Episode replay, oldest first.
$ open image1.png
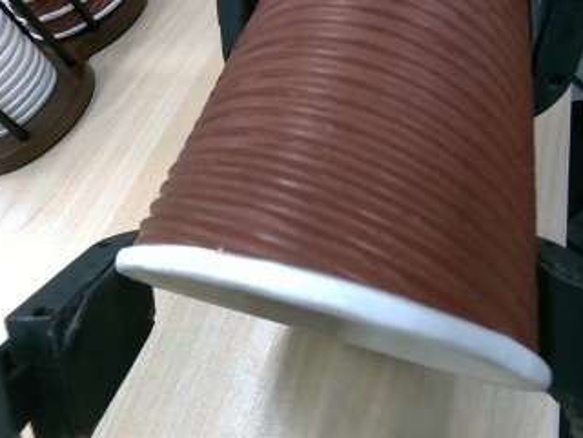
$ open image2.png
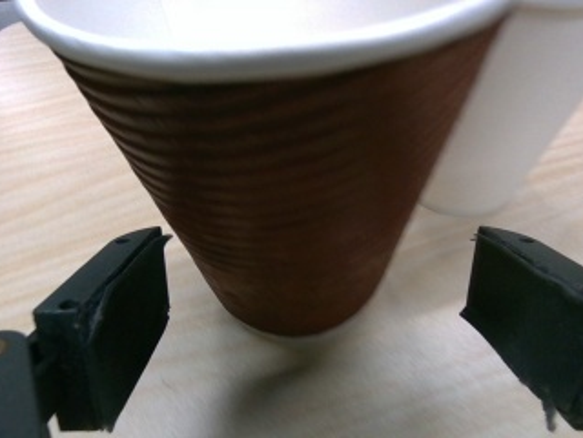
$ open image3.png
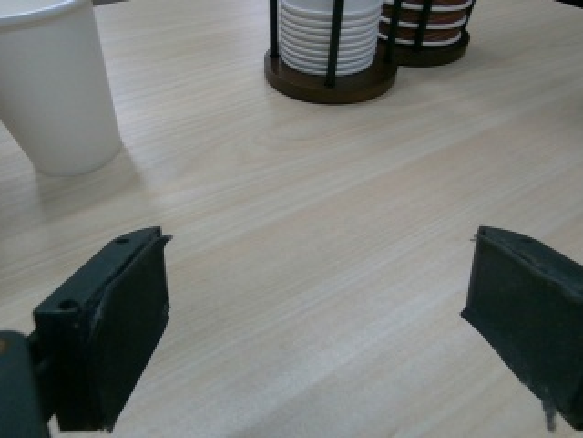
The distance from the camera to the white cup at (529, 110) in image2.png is 0.122 m.
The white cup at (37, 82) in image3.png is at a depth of 0.185 m.
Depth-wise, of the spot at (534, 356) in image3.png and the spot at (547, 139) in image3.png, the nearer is the spot at (534, 356) in image3.png.
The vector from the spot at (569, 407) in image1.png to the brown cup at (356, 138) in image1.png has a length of 0.058 m.
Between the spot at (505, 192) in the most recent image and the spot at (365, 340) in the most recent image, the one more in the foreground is the spot at (365, 340) in the most recent image.
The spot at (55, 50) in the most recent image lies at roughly 0.181 m from the camera.
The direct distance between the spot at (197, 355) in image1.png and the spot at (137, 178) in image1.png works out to 0.104 m.
